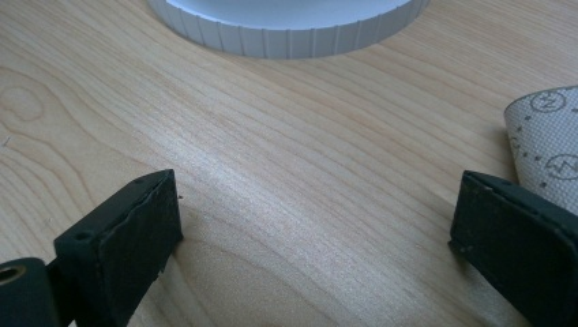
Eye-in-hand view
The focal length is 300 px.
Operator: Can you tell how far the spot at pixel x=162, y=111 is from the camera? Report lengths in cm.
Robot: ~12.0 centimetres
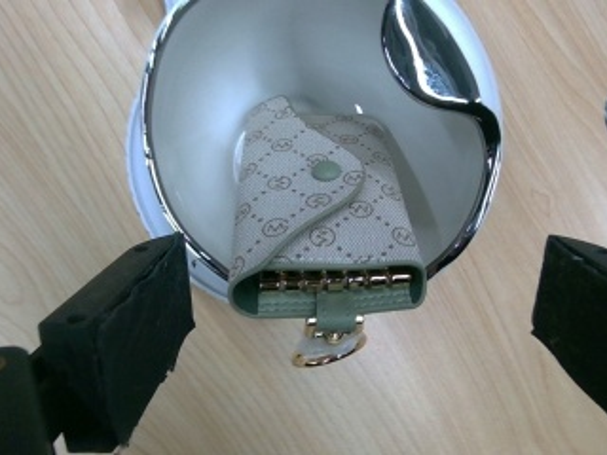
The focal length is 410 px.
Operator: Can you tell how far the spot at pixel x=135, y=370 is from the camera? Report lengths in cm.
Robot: ~7.2 centimetres
